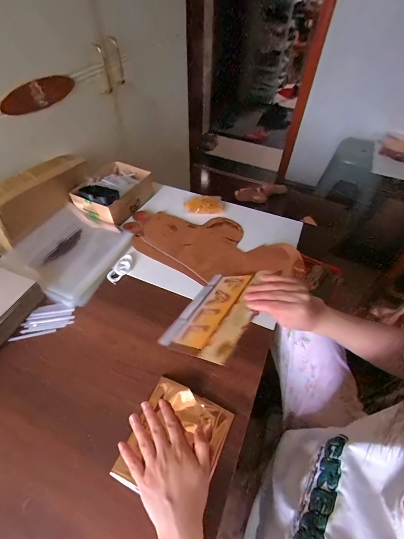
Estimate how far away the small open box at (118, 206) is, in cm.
67.3
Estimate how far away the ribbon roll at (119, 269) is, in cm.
55.9
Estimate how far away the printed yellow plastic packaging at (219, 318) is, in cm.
43.3
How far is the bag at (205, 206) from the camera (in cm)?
69.2
